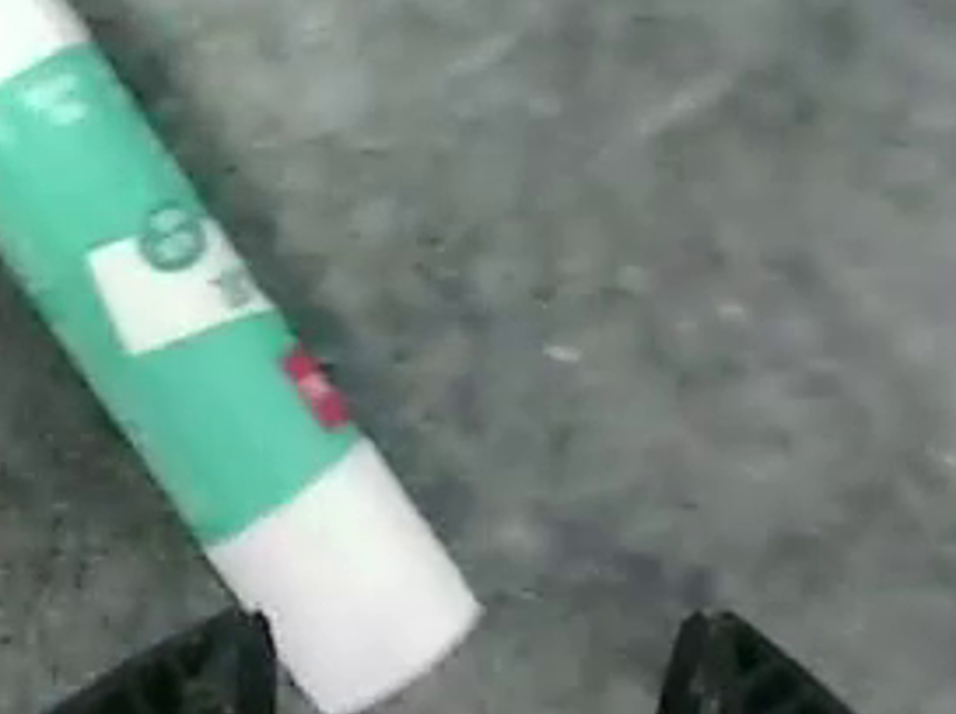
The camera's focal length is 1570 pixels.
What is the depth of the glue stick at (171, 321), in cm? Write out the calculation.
True span: about 1.9 cm
Opposite edges: (89, 379), (246, 269)
Apparent span = sqrt((246 - 89)^2 + (379 - 269)^2) = 192 px
Distance from the camera = focal length * true span / apparent span = 1570 * 1.9 / 192 = 15.5 cm
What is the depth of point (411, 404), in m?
0.17
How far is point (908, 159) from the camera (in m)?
0.16
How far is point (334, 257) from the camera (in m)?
0.17
